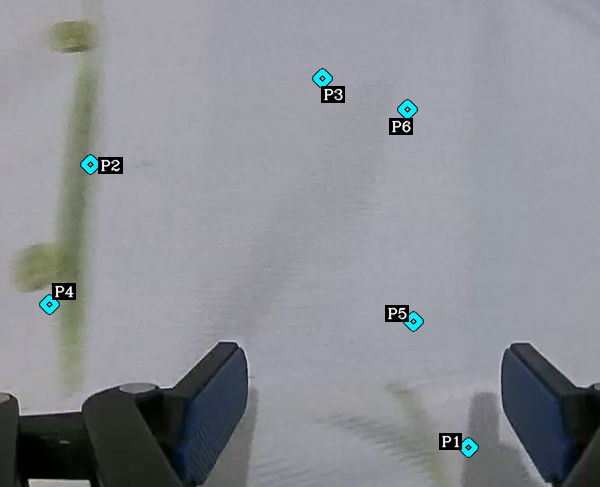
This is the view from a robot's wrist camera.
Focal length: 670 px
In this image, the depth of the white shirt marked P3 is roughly 25 centimetres.
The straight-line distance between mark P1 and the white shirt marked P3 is 14 centimetres.
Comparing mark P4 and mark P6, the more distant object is mark P6.
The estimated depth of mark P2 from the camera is 22 centimetres.
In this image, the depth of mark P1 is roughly 19 centimetres.
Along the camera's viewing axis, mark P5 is 21 centimetres out.
